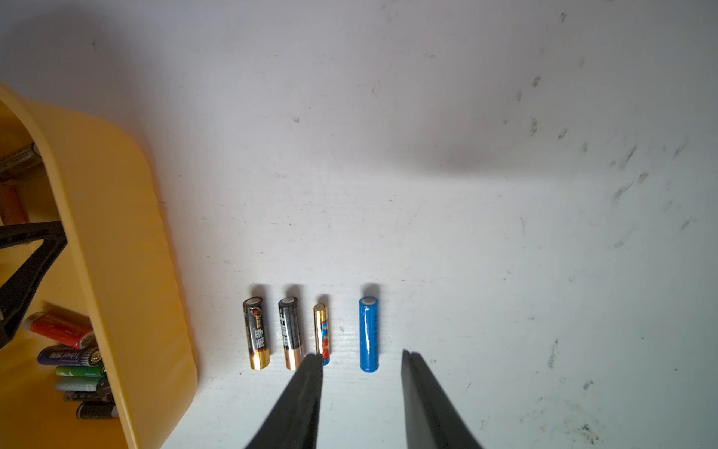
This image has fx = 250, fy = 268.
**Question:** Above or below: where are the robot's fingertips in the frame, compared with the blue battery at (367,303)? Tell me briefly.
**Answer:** In the frame, the robot's fingertips are below the blue battery at (367,303).

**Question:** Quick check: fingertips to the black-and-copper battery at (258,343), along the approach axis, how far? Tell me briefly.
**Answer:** Roughly 6.4 cm ahead of the tips.

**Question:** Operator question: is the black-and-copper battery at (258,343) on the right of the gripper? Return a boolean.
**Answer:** false

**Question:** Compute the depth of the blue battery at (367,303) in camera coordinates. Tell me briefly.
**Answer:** Approximately 17.3 cm.

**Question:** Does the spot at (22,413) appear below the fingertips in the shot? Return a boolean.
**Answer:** True.

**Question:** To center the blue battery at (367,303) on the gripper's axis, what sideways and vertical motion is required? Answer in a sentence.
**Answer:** Go 0.6 cm right and 3.5 cm down.

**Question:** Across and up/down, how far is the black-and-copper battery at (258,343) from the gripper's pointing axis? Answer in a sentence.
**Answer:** Shift 7.3 cm left and 6.6 cm down.

